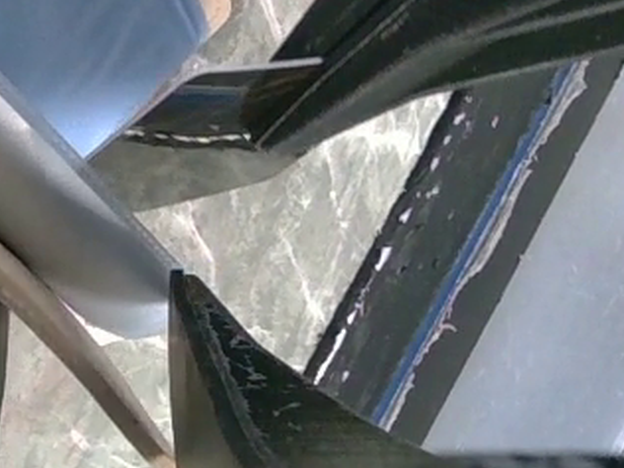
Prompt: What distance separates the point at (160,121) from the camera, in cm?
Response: roughly 15.8 centimetres

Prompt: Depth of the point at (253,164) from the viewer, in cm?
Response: roughly 16.3 centimetres

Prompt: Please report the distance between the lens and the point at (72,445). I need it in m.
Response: roughly 0.242 metres

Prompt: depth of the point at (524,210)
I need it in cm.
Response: roughly 41.5 centimetres

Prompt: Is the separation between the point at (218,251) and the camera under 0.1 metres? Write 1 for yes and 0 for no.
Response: 0

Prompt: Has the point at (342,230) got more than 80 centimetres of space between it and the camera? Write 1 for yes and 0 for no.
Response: 0

